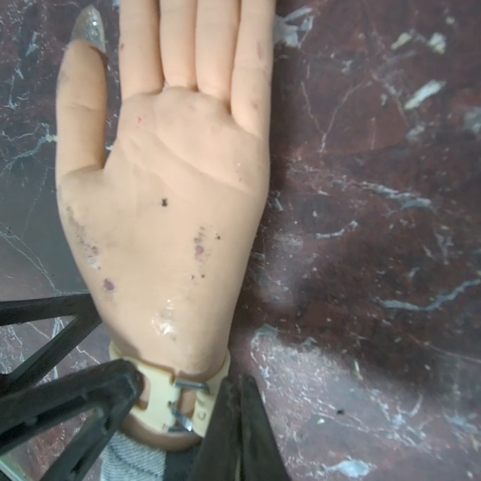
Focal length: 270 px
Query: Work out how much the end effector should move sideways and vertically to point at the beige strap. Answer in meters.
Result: left: 0.031 meters, down: 0.013 meters
